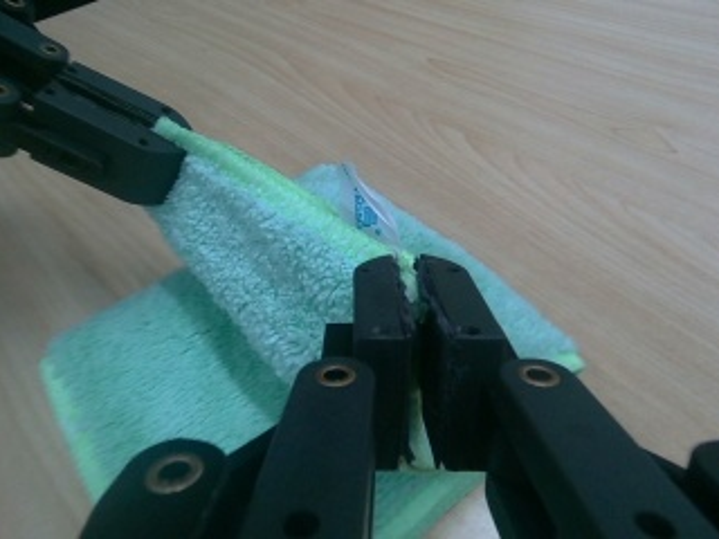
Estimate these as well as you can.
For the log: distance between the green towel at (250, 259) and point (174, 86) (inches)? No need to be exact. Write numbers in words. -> Ten inches.
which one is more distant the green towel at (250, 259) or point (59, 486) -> Point (59, 486).
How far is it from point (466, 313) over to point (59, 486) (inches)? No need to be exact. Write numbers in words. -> Six inches.
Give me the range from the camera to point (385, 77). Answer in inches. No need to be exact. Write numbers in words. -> Twelve inches.
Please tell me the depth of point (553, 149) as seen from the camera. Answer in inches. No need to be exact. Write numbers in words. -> Nine inches.
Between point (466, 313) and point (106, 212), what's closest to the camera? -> Point (466, 313).
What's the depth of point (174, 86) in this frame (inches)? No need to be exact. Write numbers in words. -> Thirteen inches.
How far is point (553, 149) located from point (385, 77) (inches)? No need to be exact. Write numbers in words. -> Five inches.
